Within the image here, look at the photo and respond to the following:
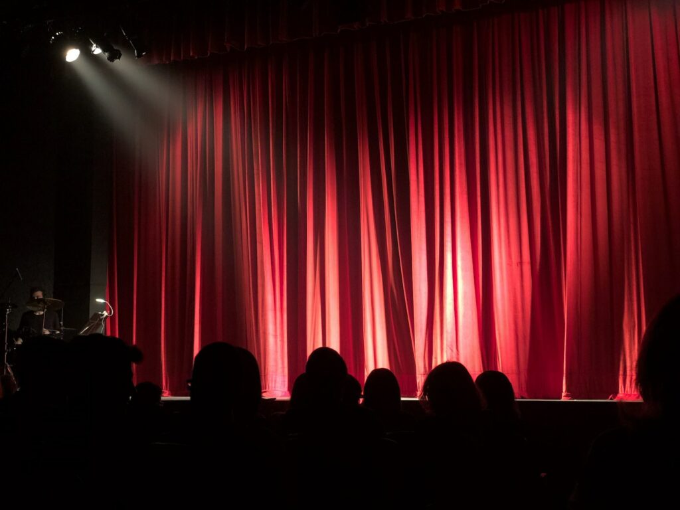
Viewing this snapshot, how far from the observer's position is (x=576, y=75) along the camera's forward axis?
20.1ft

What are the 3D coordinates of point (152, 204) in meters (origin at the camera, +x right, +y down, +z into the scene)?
(-2.24, -0.61, 7.53)

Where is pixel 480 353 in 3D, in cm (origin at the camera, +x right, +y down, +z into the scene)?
(137, 96, 613)

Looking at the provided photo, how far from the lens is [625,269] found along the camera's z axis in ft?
19.0

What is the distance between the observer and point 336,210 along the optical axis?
22.5 ft

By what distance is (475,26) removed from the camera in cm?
652

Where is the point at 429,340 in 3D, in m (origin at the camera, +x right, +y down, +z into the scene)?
(0.91, 0.87, 6.35)

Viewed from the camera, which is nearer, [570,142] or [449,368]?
[449,368]

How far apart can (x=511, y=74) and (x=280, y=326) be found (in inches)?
141

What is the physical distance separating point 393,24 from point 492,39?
3.53ft

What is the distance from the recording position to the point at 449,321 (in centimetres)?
629

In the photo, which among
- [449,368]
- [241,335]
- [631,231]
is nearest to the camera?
[449,368]

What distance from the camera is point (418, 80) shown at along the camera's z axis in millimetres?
6699

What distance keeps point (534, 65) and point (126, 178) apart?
4.87 meters

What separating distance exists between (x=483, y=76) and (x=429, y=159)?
1001 millimetres

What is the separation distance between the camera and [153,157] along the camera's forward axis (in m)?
7.62

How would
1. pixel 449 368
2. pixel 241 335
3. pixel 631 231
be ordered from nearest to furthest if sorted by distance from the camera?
pixel 449 368 < pixel 631 231 < pixel 241 335

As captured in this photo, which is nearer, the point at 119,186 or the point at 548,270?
the point at 548,270

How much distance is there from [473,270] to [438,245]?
1.45 ft

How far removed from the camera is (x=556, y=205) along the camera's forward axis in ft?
20.1

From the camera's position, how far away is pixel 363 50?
6961 millimetres

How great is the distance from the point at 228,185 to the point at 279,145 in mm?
765
